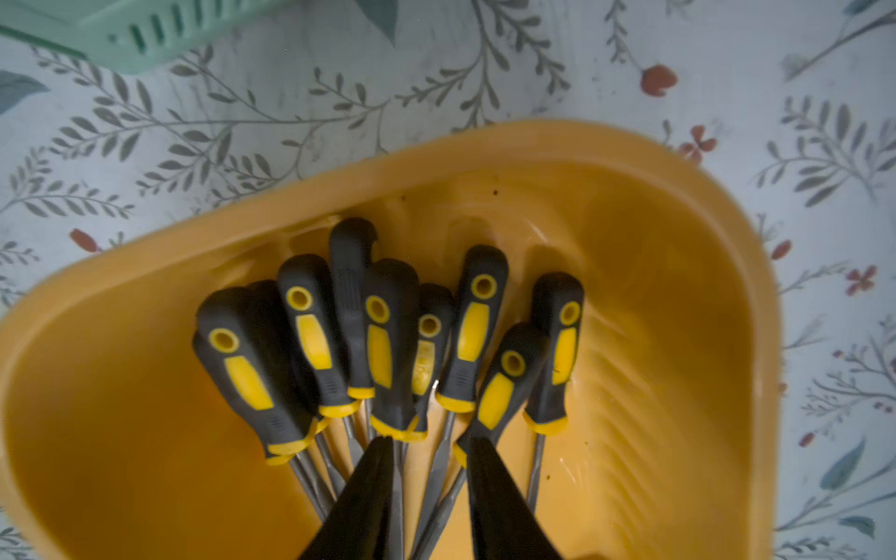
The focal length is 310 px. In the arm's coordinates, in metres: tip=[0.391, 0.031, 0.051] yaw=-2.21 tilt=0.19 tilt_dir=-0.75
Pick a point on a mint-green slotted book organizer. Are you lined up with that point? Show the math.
Mint-green slotted book organizer: pixel (126, 36)
Where the gripper would land: (434, 393)
Offset right in the picture: about -0.085 m
Offset up in the picture: about 0.110 m
Picture right, in the arm's axes = (cos(yaw), sin(yaw)) = (cos(-2.21), sin(-2.21)) = (-0.597, -0.803)
Picture up, in the arm's axes = (-sin(yaw), cos(yaw)) = (0.803, -0.597)
Move = offset right * picture right + offset up * picture up = -0.085 * (-0.597, -0.803) + 0.110 * (0.803, -0.597) = (0.139, 0.003) m
Goal = tip + move = (0.391, 0.031) + (0.139, 0.003) = (0.530, 0.034) m
Length of the move = sqrt(0.139^2 + 0.003^2) = 0.139 m
Lined up (within 0.02 m)? 0.139 >= 0.02, so no
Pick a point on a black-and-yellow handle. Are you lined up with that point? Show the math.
Black-and-yellow handle: pixel (483, 276)
Where the gripper would land: (434, 393)
Offset right in the picture: about 0.016 m
Offset up in the picture: about 0.046 m
Picture right, in the arm's axes = (cos(yaw), sin(yaw)) = (cos(-2.21), sin(-2.21)) = (-0.597, -0.803)
Picture up, in the arm's axes = (-sin(yaw), cos(yaw)) = (0.803, -0.597)
Move = offset right * picture right + offset up * picture up = 0.016 * (-0.597, -0.803) + 0.046 * (0.803, -0.597) = (0.027, -0.040) m
Goal = tip + move = (0.391, 0.031) + (0.027, -0.040) = (0.418, -0.009) m
Length of the move = sqrt(0.027^2 + (-0.040)^2) = 0.048 m
Lined up (within 0.02 m)? 0.048 >= 0.02, so no
